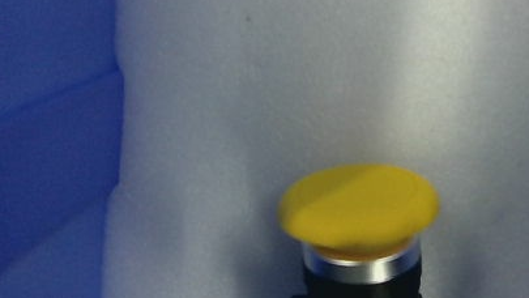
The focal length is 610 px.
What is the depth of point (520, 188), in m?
0.163
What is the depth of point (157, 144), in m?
0.165
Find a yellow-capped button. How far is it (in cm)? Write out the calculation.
Position in the image: (358, 212)
Edges: (280, 212), (436, 212)
Span in pixels = 436 - 280 = 156 px
Physical span ~ 3.9 cm
Depth = focal length * physical span / span in pixels = 610 * 3.9 / 156 = 15.2 cm
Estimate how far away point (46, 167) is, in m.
0.130
